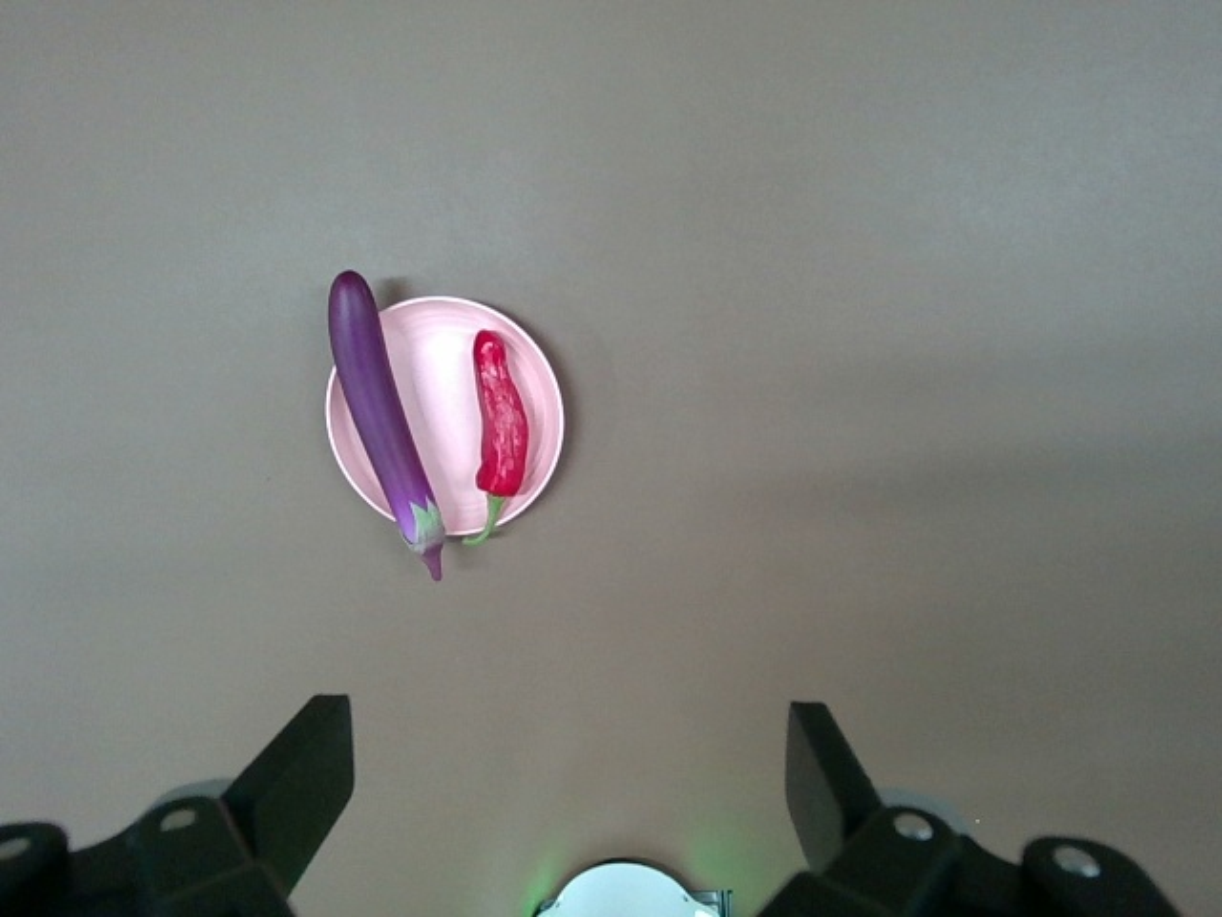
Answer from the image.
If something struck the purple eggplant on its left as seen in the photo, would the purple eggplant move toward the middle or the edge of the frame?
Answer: The middle
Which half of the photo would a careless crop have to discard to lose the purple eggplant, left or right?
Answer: Left
